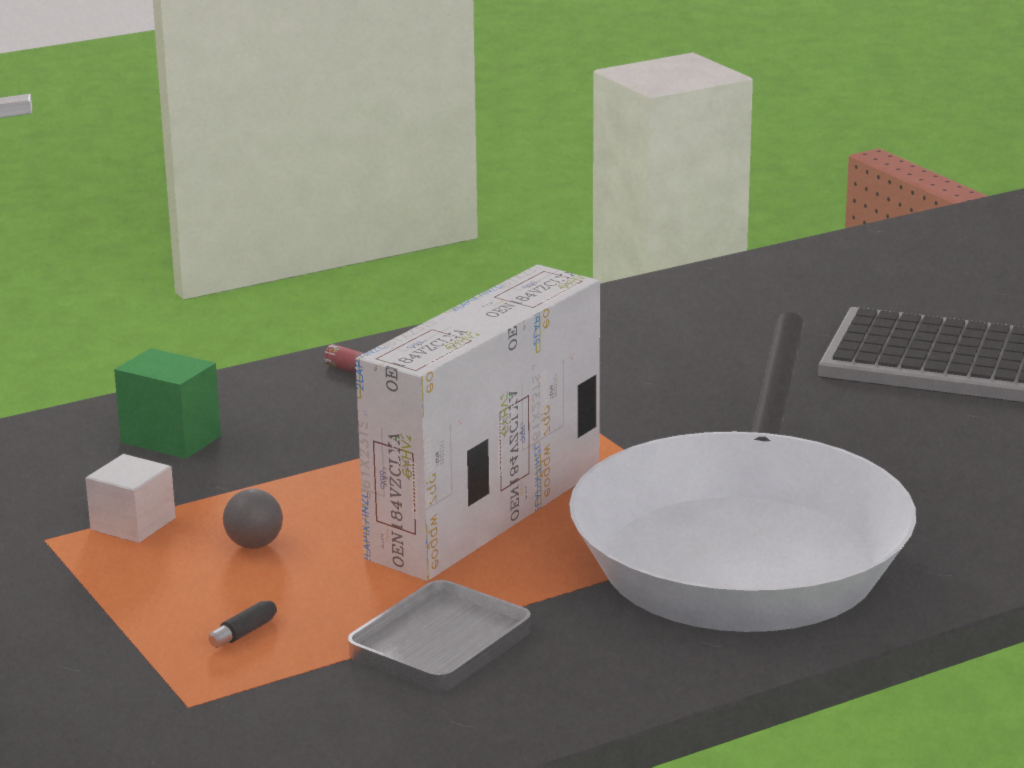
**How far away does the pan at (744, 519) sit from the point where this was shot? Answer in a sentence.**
The distance from the camera to the pan at (744, 519) comes out to 168 cm.

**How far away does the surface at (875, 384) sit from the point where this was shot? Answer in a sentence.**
The distance from the camera to the surface at (875, 384) comes out to 191 cm.

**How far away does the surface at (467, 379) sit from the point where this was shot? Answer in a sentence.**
The distance from the camera to the surface at (467, 379) comes out to 159 cm.

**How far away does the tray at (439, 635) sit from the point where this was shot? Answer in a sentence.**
The distance from the camera to the tray at (439, 635) comes out to 154 cm.

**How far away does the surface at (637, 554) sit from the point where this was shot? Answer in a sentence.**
The distance from the camera to the surface at (637, 554) comes out to 163 cm.

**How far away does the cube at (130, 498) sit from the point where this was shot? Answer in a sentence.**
The distance from the camera to the cube at (130, 498) comes out to 165 cm.

